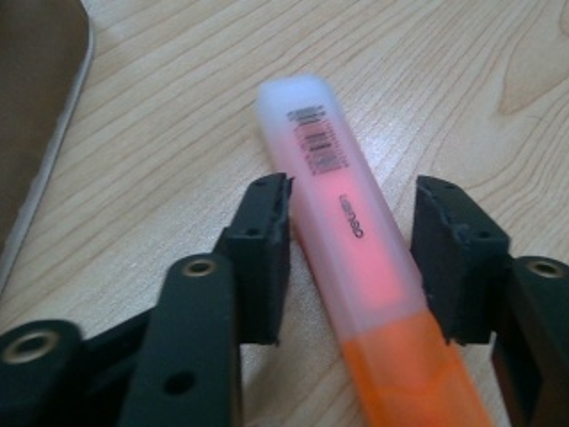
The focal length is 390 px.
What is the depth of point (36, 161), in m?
0.113
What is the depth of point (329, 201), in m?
0.103
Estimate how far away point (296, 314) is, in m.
0.103
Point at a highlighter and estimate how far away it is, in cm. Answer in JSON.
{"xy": [415, 386], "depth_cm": 7.7}
